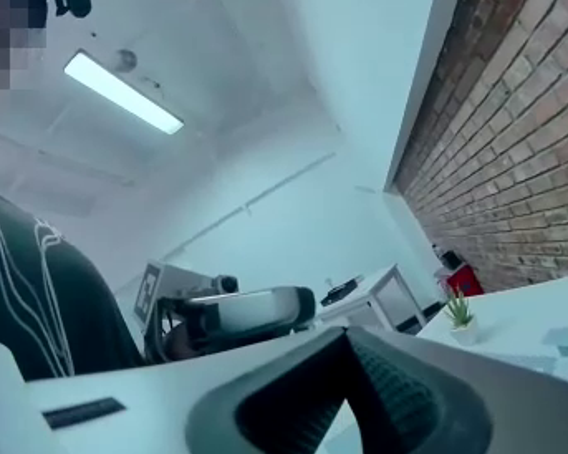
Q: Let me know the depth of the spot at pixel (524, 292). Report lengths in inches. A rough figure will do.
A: about 15 inches
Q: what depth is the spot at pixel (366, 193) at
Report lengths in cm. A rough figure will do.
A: about 248 centimeters
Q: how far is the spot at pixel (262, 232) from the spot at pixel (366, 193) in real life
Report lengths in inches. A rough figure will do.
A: about 48 inches
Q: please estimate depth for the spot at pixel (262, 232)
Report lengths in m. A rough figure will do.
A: about 2.82 meters
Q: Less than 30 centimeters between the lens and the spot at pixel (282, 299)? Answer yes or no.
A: yes
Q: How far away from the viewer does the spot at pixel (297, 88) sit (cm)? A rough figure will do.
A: about 275 centimeters
